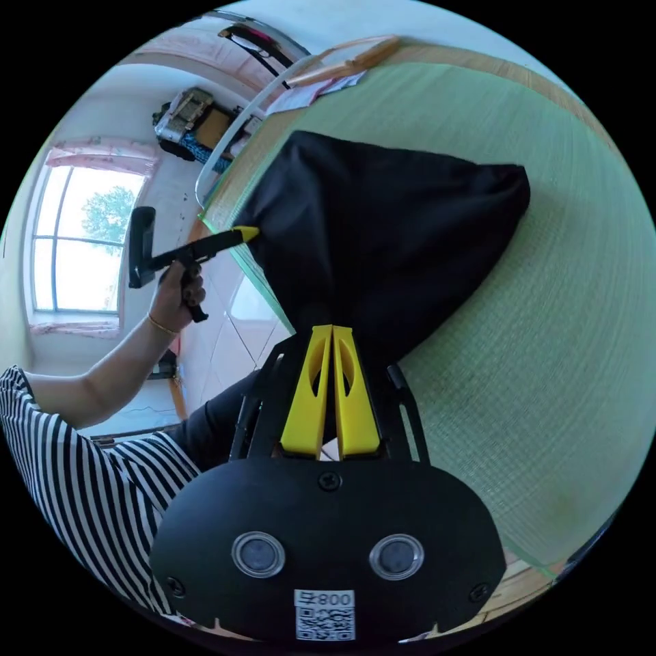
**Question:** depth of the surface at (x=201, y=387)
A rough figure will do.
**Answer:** 96 inches

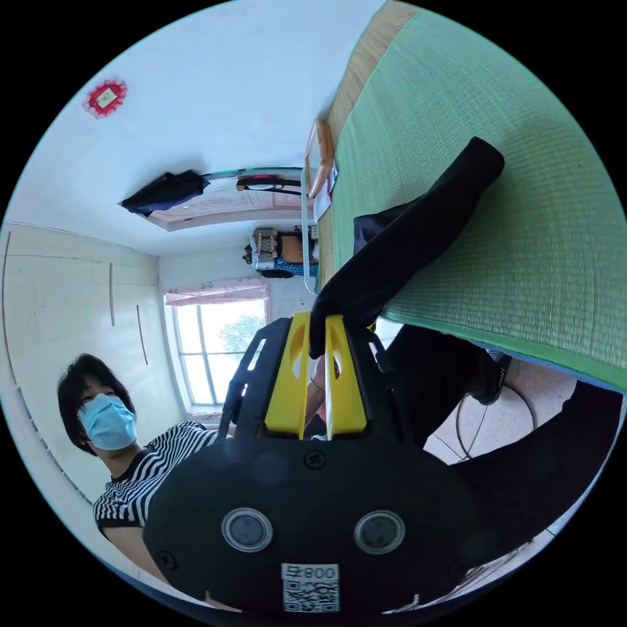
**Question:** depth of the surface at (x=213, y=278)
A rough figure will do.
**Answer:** 151 inches

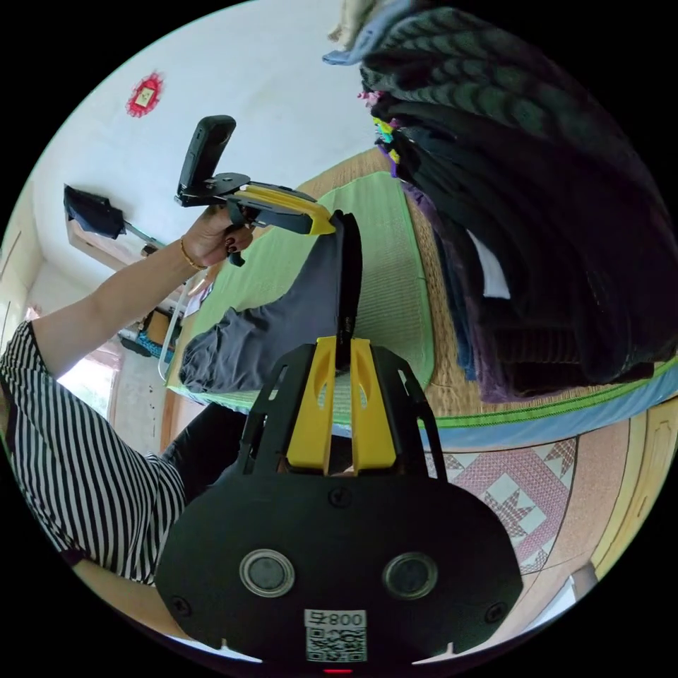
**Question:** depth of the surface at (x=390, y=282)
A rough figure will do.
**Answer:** 19 inches

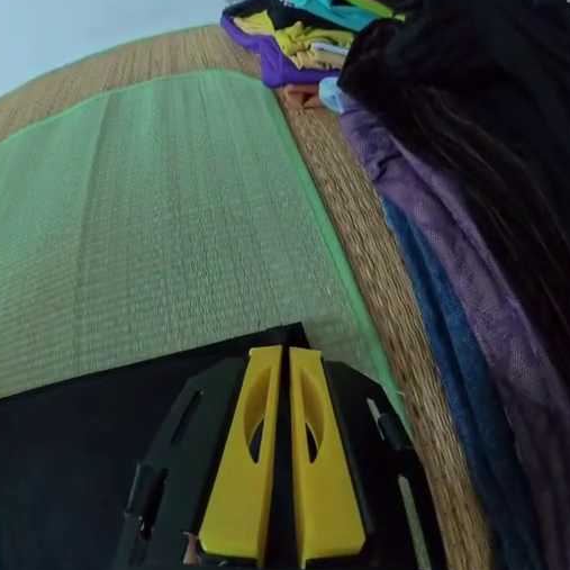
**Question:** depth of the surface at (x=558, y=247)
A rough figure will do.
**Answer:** 6 inches

